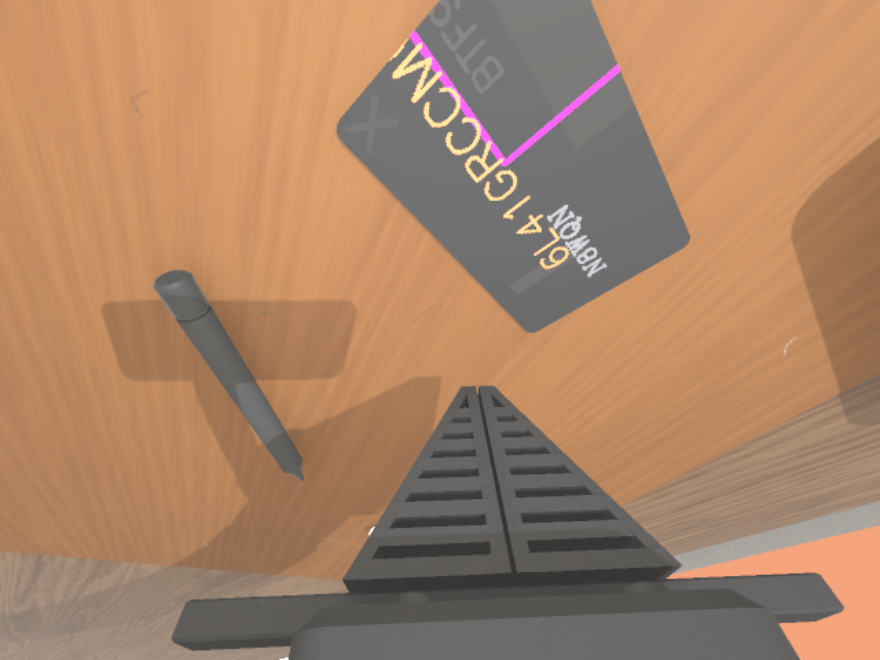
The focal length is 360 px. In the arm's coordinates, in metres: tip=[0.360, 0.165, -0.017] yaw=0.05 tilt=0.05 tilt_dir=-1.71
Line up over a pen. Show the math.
Pen: pixel (226, 363)
Where the gripper would land: (469, 337)
Offset right in the image: about -0.082 m
Offset up in the image: about -0.002 m
Image right, in the arm's axes = (cos(yaw), sin(yaw)) = (cos(0.05), sin(0.05)) = (0.999, 0.050)
Image up, in the arm's axes = (-sin(yaw), cos(yaw)) = (-0.050, 0.999)
Move = offset right * image right + offset up * image up = -0.082 * (0.999, 0.050) + (-0.002) * (-0.050, 0.999) = (-0.082, -0.006) m
Goal = tip + move = (0.360, 0.165) + (-0.082, -0.006) = (0.278, 0.159) m
Distance to move = sqrt((-0.082)^2 + (-0.006)^2) = 0.082 m
Already lined up (within 0.02 m)? 0.082 >= 0.02, so no
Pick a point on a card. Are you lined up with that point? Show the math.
Card: pixel (520, 153)
Where the gripper would land: (469, 337)
Offset right in the image: about 0.009 m
Offset up in the image: about 0.061 m
Image right, in the arm's axes = (cos(yaw), sin(yaw)) = (cos(0.05), sin(0.05)) = (0.999, 0.050)
Image up, in the arm's axes = (-sin(yaw), cos(yaw)) = (-0.050, 0.999)
Move = offset right * image right + offset up * image up = 0.009 * (0.999, 0.050) + 0.061 * (-0.050, 0.999) = (0.006, 0.061) m
Goal = tip + move = (0.360, 0.165) + (0.006, 0.061) = (0.366, 0.226) m
Distance to move = sqrt(0.006^2 + 0.061^2) = 0.061 m
Lined up (within 0.02 m)? 0.061 >= 0.02, so no
